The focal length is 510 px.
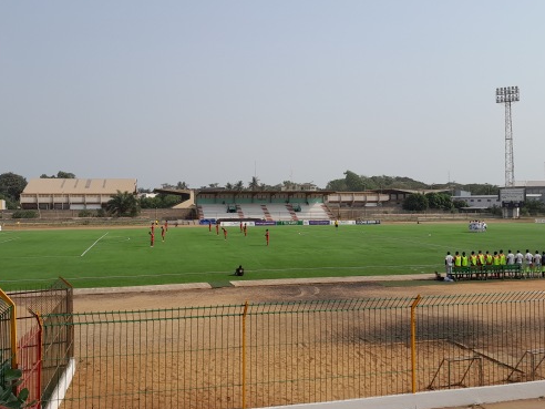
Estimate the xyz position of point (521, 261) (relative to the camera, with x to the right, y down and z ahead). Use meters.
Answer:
(13.76, 3.14, 28.10)

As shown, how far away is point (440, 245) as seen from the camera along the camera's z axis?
44.1m

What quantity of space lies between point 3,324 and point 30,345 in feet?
1.81

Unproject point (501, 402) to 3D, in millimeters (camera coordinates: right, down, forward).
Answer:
(4430, 3843, 9846)

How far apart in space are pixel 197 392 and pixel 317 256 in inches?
1020

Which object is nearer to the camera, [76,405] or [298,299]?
[76,405]

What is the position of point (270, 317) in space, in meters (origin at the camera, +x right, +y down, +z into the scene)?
(-0.05, 3.70, 16.61)

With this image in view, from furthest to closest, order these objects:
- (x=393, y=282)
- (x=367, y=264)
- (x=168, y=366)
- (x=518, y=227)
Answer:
(x=518, y=227), (x=367, y=264), (x=393, y=282), (x=168, y=366)

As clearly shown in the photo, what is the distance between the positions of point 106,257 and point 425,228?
150 ft

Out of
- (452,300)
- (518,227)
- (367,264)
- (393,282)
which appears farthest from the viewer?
(518,227)

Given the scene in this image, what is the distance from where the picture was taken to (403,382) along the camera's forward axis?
1076 centimetres

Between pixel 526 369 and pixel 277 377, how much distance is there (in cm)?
559

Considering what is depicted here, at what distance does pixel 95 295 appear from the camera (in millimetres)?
21458

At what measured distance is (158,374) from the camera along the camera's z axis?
35.2ft

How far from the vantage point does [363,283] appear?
24.4 meters

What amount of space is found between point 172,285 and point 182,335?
944 centimetres

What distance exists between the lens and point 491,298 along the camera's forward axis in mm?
19969

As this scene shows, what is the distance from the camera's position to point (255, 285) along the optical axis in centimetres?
2380

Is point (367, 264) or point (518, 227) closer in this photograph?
point (367, 264)

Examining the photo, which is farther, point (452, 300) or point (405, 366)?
point (452, 300)

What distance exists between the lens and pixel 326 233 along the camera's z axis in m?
60.1

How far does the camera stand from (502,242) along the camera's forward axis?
46.4m

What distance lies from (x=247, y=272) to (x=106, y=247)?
62.7 feet
